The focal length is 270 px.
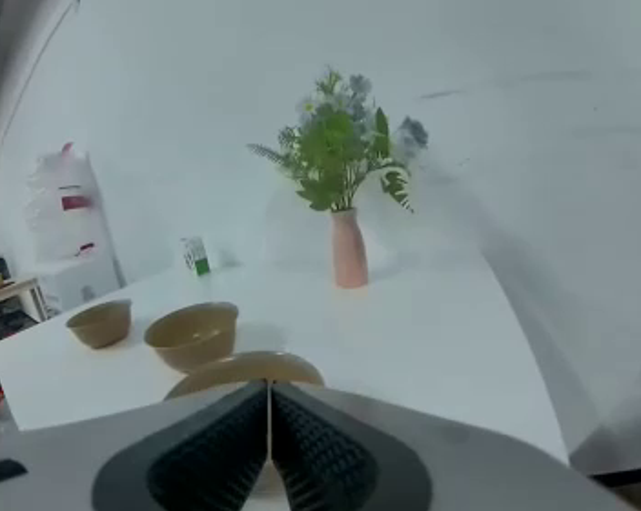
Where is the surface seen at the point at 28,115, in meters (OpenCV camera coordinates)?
(-2.008, -1.019, 1.141)

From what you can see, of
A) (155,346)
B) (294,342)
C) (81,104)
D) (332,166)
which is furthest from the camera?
(81,104)

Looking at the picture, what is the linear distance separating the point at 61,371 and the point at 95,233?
973 millimetres

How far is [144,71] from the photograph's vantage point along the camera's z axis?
2.238 feet

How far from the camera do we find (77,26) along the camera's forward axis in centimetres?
74.7

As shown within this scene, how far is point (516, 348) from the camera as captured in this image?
0.25 m

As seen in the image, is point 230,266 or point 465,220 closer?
point 465,220

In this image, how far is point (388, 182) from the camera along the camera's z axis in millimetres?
342

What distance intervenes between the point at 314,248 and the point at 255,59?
47.8 cm

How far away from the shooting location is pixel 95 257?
0.94 meters

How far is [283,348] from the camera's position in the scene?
315 millimetres

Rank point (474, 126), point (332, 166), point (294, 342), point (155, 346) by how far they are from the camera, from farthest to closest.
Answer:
1. point (474, 126)
2. point (332, 166)
3. point (294, 342)
4. point (155, 346)

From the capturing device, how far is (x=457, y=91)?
1.478 ft

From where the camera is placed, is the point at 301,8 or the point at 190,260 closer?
the point at 301,8

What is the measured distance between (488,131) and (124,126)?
1.09m

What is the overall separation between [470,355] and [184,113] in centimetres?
84.5

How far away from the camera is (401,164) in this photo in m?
0.30

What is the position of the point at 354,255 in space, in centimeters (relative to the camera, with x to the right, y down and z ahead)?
(5.5, 0.0, 45.4)

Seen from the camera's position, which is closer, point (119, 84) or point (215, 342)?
point (215, 342)

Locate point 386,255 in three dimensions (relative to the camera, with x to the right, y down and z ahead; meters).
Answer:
(0.141, 0.000, 0.589)

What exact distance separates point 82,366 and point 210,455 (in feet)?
1.25

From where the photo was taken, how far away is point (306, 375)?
0.636 ft

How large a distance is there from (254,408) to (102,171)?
1.26 meters
